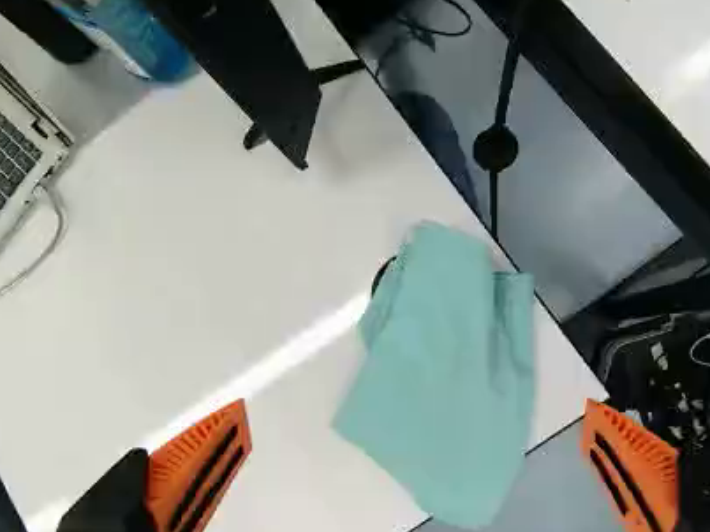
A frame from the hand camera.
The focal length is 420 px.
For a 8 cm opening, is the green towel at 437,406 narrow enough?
no

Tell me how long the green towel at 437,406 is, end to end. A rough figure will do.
25 cm

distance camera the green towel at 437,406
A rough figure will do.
40 cm

